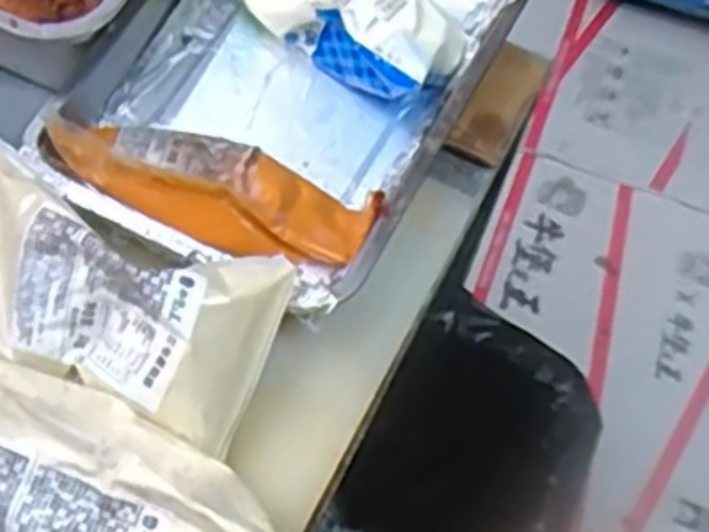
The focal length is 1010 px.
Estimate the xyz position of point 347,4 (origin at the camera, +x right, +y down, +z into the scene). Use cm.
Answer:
(-0.6, -18.1, 69.9)

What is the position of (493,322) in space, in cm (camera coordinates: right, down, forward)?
(12.5, 5.2, 93.7)

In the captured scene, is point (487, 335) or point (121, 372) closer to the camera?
point (121, 372)

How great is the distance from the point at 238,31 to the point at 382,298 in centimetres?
24.5

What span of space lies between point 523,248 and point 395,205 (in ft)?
3.106

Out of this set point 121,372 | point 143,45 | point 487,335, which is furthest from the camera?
point 487,335

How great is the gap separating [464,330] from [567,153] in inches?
30.36

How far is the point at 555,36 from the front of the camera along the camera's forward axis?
1688 millimetres

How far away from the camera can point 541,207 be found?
1601mm

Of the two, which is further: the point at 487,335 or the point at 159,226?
the point at 487,335

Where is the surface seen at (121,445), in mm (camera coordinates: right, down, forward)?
(-132, 102, 561)

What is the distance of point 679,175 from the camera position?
1.629 m

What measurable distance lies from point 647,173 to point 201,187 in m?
1.115

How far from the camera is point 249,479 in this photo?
618 millimetres

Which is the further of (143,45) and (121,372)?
(143,45)

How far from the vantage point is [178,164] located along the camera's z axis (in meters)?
0.680

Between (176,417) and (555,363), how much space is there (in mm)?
437

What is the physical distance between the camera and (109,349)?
2.001ft

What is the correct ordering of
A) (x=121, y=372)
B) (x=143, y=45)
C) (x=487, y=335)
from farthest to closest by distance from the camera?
(x=487, y=335) → (x=143, y=45) → (x=121, y=372)

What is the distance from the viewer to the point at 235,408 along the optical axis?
2.013 ft

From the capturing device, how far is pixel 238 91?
0.742 m

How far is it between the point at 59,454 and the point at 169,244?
154 mm

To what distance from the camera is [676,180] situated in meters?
1.625
